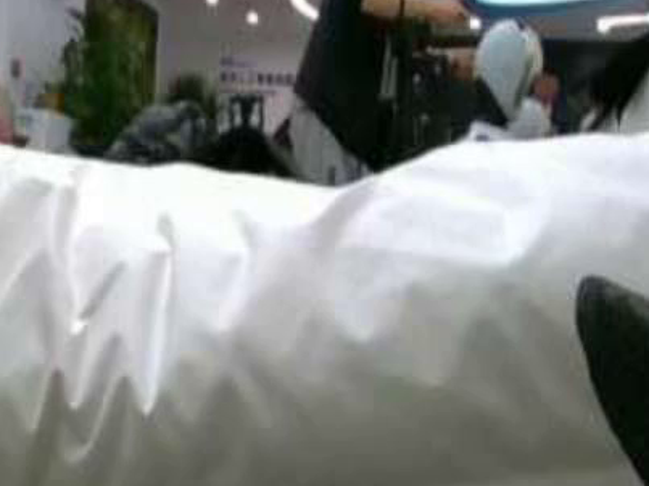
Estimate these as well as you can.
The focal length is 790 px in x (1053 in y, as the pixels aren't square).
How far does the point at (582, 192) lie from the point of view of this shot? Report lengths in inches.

11.6 inches

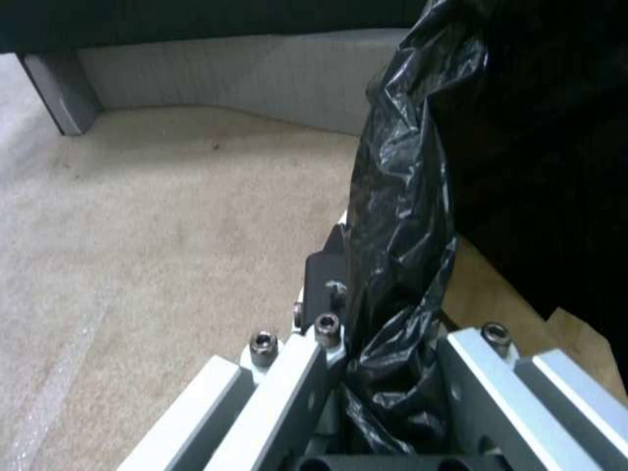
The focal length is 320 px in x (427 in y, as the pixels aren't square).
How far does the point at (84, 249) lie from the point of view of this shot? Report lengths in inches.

23.7 inches

